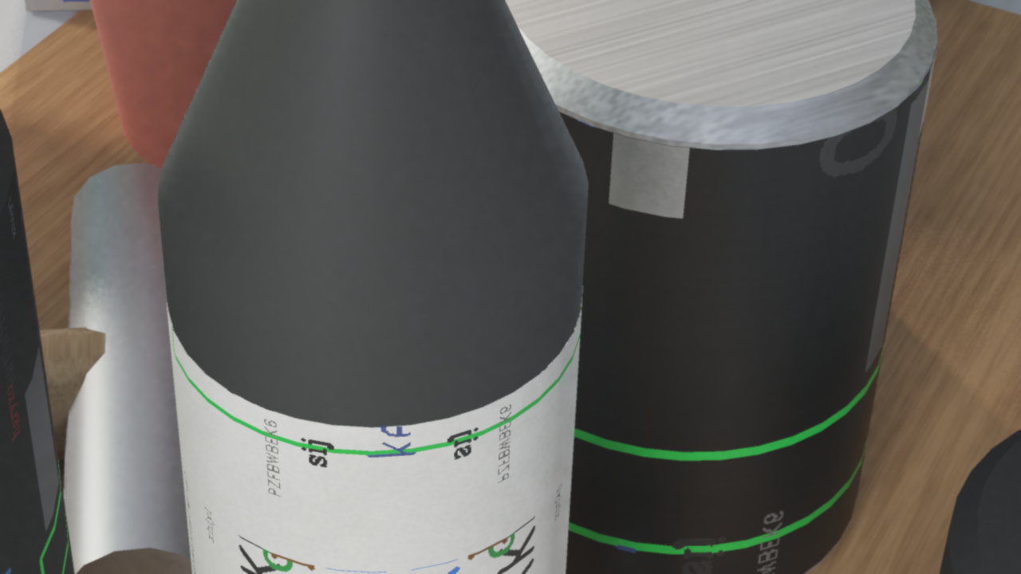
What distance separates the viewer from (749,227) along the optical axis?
0.334 m

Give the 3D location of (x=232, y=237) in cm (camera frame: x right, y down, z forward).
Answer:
(-3.4, -0.6, 26.7)

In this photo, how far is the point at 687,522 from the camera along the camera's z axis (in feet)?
1.229

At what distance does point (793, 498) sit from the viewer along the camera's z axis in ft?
1.242

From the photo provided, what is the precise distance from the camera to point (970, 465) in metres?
0.426

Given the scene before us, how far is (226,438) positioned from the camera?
0.940ft

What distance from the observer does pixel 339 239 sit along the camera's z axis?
262mm

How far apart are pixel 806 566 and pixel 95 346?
0.137 m

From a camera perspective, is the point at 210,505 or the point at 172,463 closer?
the point at 210,505

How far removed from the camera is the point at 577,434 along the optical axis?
0.368 m

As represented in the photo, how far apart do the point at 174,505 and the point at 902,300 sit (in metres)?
0.170

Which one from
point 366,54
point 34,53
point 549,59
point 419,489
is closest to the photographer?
point 366,54

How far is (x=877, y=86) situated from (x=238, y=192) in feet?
0.370

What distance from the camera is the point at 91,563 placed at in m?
0.367

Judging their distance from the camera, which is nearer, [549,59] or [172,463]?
[549,59]

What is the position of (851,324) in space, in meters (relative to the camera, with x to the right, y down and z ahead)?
(0.056, 0.006, 0.360)

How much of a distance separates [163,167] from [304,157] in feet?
0.105

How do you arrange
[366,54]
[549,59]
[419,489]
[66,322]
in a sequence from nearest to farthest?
[366,54] → [419,489] → [549,59] → [66,322]

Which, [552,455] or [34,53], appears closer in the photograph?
[552,455]

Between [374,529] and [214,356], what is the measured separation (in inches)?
1.24

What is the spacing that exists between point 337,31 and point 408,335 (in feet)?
0.126

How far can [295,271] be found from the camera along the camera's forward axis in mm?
264

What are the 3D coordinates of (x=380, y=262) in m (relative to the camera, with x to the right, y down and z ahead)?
(-0.016, -0.003, 0.263)
